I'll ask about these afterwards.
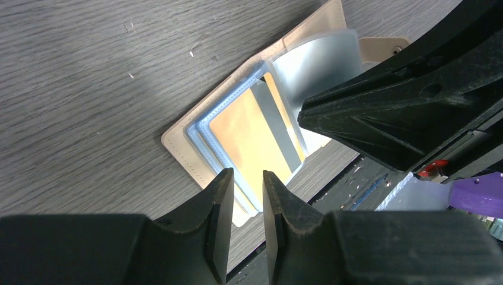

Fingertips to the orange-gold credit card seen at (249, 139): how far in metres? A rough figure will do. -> Close to 0.03 m.
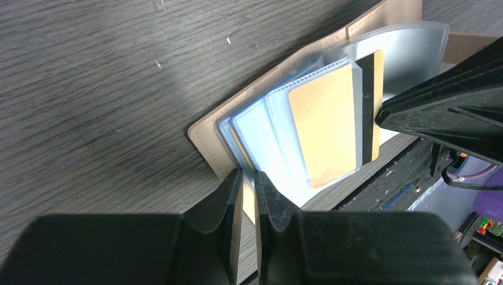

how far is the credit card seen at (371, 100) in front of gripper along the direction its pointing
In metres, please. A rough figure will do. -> 0.03 m or so.
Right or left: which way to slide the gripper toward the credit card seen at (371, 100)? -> right
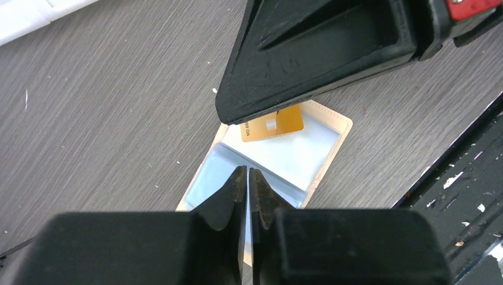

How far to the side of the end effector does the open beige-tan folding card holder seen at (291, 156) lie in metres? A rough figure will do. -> I'd say 0.04 m to the right.
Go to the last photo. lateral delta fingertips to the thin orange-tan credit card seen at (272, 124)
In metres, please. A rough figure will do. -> Roughly 0.02 m to the right.
